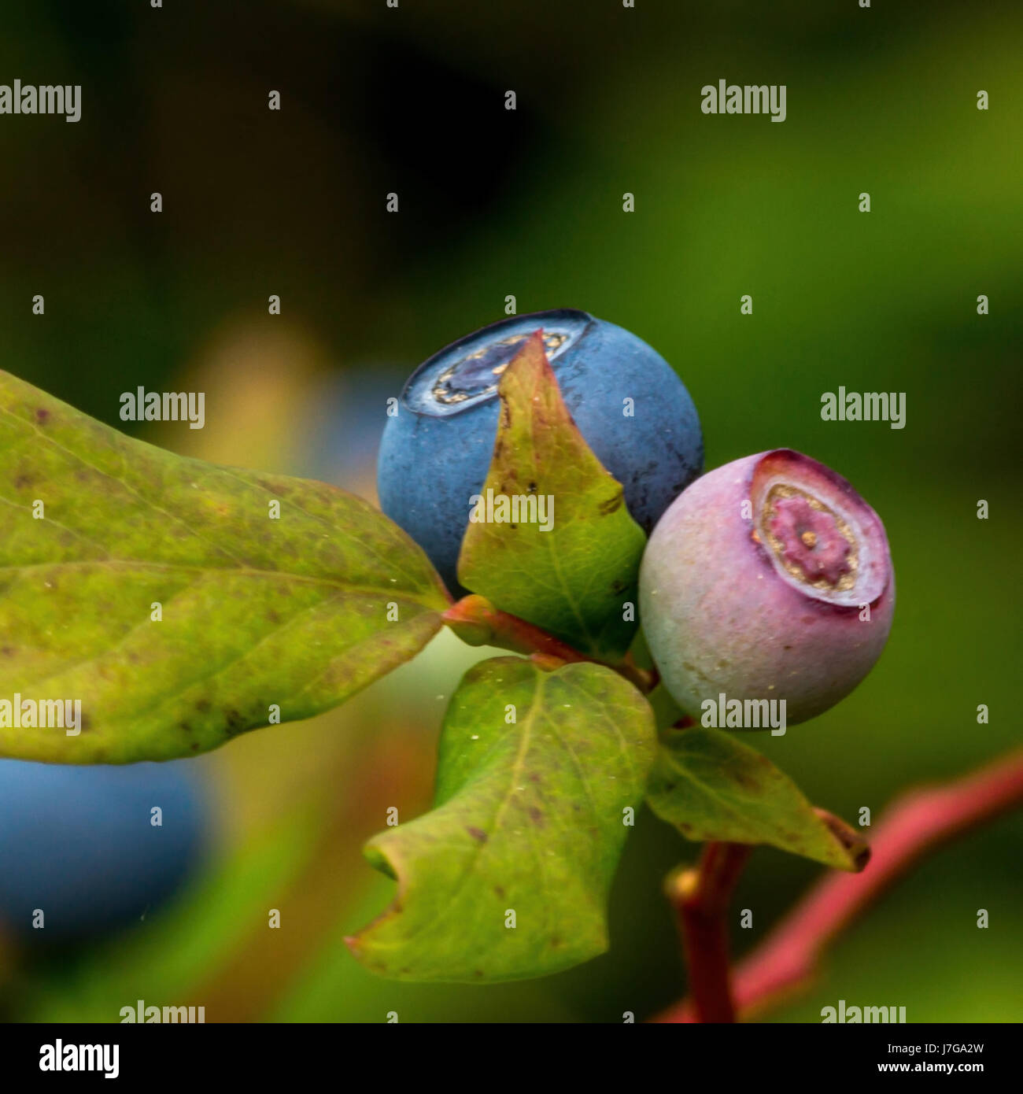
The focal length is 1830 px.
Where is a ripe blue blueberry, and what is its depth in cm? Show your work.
Pixel: (590, 392)
Endpoints: (380, 457), (686, 392)
Apparent size = √((686 - 380)² + (457 - 392)²) = 313 px
Physical size ≈ 1.1 cm
Distance = focal length · physical size / apparent size = 1830 · 1.1 / 313 = 6.4 cm
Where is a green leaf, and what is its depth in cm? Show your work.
Pixel: (515, 828)
Endpoints: (432, 979), (603, 667)
Apparent size = √((603 - 432)² + (979 - 667)²) = 356 px
Physical size ≈ 1.1 cm
Distance = focal length · physical size / apparent size = 1830 · 1.1 / 356 = 5.7 cm
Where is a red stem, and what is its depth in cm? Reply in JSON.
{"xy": [526, 639], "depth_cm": 6.2}
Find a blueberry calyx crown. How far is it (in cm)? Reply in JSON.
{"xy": [487, 361], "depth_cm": 6.7}
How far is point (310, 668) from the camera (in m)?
0.058
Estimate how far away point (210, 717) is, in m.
0.057
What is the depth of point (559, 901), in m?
0.053
